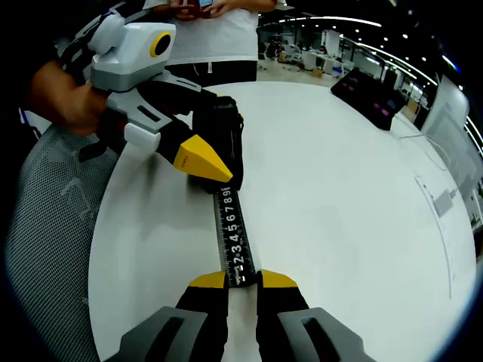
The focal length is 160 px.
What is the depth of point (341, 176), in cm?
18.8
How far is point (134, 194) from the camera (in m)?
0.186
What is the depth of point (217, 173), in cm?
13.8
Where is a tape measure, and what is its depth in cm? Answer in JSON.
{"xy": [234, 246], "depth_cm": 11.9}
